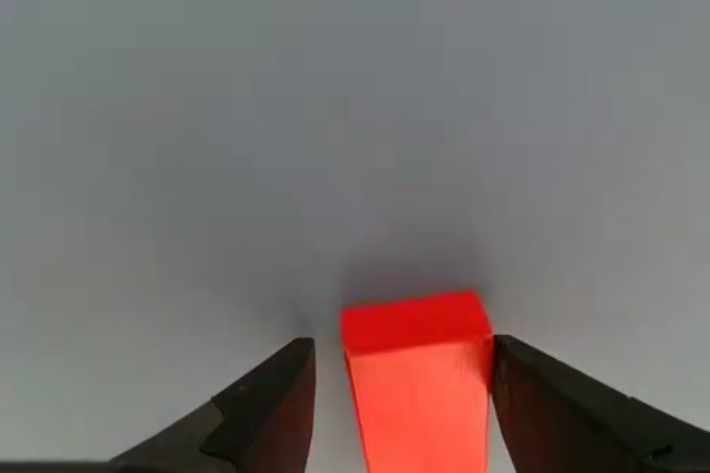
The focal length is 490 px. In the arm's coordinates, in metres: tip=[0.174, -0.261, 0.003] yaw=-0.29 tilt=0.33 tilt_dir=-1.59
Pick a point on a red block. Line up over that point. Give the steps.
Red block: at (416, 398)
Spot straight below the gripper: (398, 359)
Gap right in the image ≈ 0.002 m
Gap up in the image ≈ -0.005 m
Image right, in the arm's axes = (cos(yaw), sin(yaw)) = (cos(-0.29), sin(-0.29)) = (0.958, -0.286)
Image up, in the arm's axes = (-sin(yaw), cos(yaw)) = (0.286, 0.958)
Move = gap right * image right + gap up * image up = 0.002 * (0.958, -0.286) + (-0.005) * (0.286, 0.958) = (0.000, -0.005) m
Target = tip + move = (0.174, -0.261) + (0.000, -0.005) = (0.174, -0.266) m
Distance to move = sqrt(0.000^2 + (-0.005)^2) = 0.005 m
Lined up before the move (within 0.02 m)? 0.005 < 0.02, so yes
